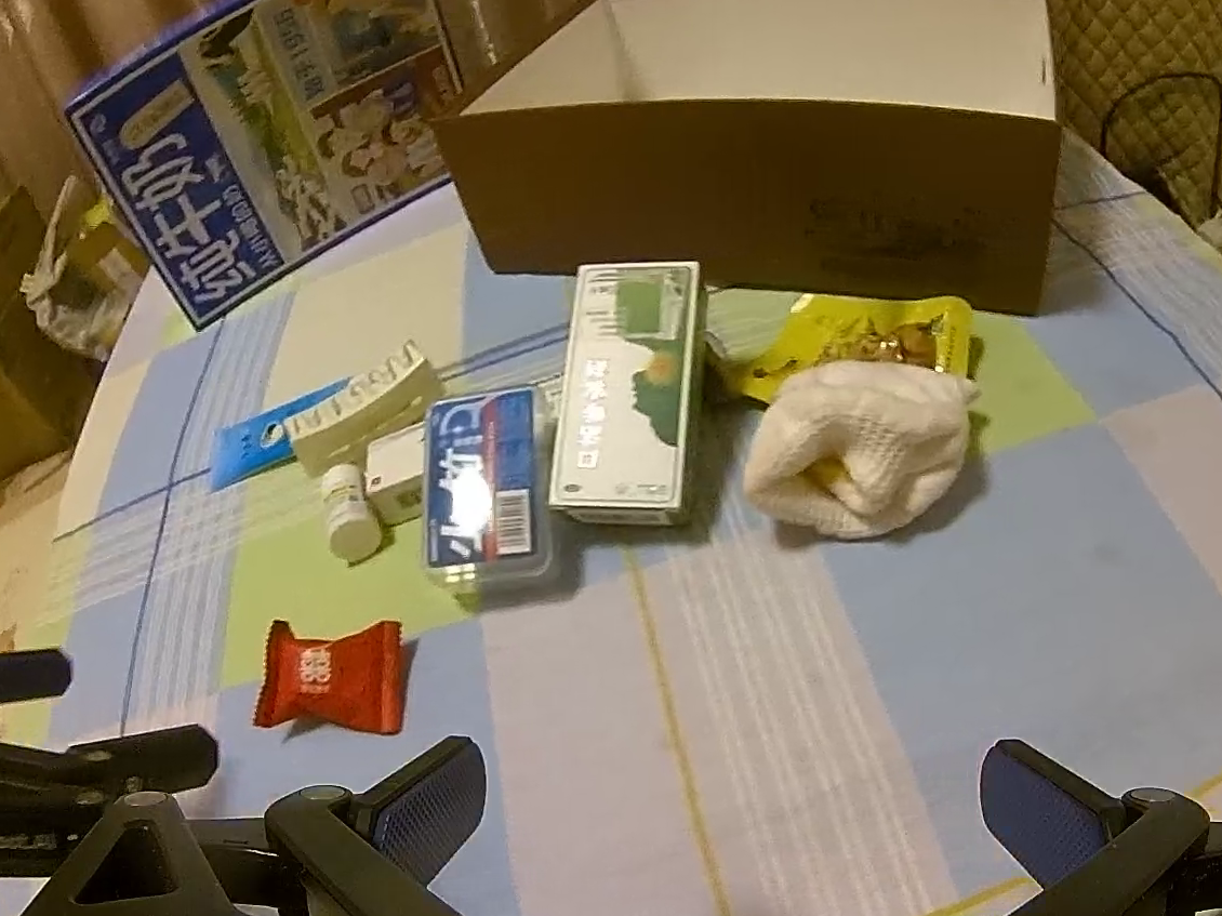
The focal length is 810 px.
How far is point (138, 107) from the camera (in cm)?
38.2
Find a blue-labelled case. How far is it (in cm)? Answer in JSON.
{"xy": [491, 486], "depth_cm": 32.8}
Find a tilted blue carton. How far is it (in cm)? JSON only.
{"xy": [268, 119], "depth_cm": 45.5}
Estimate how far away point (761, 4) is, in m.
0.51
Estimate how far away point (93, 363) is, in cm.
100.7
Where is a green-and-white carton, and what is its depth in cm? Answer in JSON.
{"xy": [629, 396], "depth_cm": 33.6}
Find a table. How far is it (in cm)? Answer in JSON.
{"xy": [842, 722], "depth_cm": 29.0}
